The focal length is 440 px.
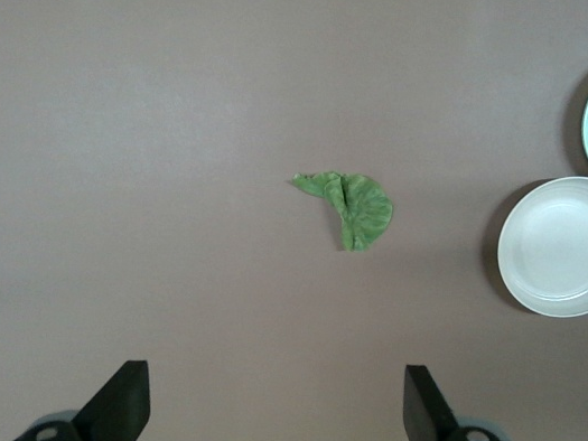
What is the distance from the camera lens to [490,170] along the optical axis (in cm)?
59.6

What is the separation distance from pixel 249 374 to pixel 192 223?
0.796 ft

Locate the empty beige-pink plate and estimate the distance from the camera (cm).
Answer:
(571, 245), 60.0 cm

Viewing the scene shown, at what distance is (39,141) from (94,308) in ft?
0.823

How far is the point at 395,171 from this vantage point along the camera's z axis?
602 millimetres

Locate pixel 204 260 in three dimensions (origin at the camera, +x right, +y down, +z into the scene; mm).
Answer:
(-129, 57, 630)

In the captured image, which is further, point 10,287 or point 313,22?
point 10,287

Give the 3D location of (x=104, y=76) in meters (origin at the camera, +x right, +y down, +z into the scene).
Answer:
(-0.258, -0.197, 0.597)

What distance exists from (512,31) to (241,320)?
549 mm

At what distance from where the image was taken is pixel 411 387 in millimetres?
138

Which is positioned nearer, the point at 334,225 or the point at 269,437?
the point at 334,225

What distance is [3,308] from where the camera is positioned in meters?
0.652

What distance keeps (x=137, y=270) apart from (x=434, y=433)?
0.585 metres

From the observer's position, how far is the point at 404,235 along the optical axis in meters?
0.614

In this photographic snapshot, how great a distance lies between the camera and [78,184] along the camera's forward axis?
620 millimetres

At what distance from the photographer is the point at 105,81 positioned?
0.598m

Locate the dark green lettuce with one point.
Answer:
(360,206)

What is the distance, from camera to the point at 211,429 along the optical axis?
2.195 ft
